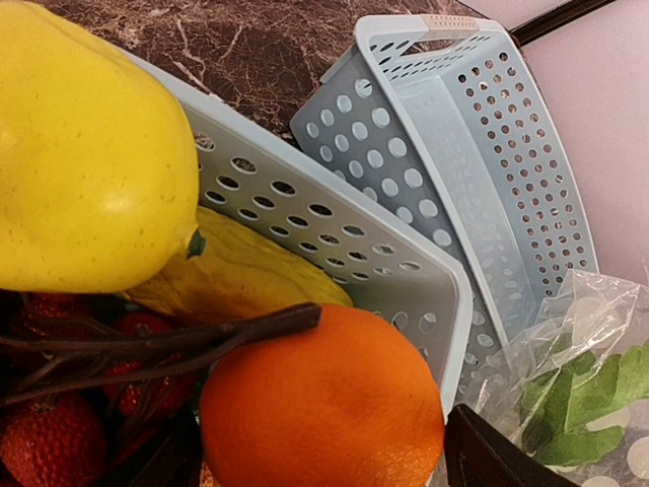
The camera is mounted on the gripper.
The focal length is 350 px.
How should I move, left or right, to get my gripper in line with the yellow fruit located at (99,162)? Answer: From what I can see, left.
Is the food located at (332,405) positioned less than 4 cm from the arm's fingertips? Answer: yes
